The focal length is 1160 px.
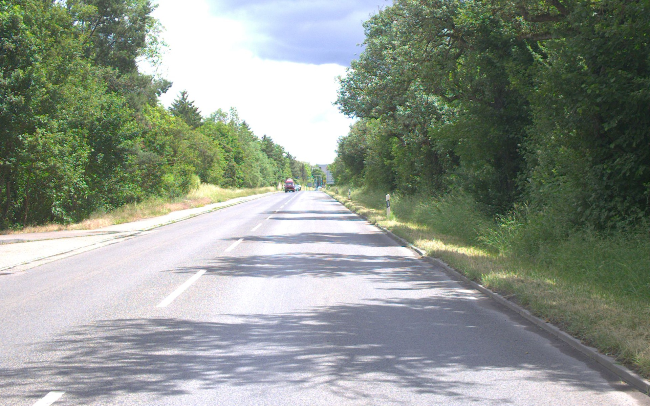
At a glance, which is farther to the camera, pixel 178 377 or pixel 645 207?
pixel 645 207

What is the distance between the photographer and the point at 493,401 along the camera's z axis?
27.0ft

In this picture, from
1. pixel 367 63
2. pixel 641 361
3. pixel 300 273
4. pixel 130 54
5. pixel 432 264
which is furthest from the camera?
pixel 130 54

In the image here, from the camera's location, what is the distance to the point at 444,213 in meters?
42.8

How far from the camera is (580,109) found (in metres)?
22.7

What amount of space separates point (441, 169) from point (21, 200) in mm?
18521

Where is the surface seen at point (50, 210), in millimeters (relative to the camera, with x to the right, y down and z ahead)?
(-11263, 482, 48022)

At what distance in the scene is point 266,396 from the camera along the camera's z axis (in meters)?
8.42

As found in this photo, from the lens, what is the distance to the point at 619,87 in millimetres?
20032

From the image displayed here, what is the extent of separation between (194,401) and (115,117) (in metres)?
43.8

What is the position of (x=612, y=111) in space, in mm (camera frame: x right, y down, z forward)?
(5149, -1544, 20589)

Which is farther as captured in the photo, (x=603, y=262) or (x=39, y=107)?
(x=39, y=107)

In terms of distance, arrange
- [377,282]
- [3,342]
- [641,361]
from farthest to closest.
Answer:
[377,282]
[3,342]
[641,361]

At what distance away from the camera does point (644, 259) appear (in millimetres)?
18492

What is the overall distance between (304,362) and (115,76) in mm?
46198

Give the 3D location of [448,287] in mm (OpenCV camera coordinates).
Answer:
(1867, 1312, 17304)

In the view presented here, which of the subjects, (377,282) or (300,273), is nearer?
(377,282)

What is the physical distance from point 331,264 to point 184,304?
7391mm

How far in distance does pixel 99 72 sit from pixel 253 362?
145 feet

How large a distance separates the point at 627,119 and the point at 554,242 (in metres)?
4.13

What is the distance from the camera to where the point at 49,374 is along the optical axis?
9.36 metres

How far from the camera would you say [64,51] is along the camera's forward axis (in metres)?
44.1

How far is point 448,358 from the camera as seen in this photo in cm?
1029
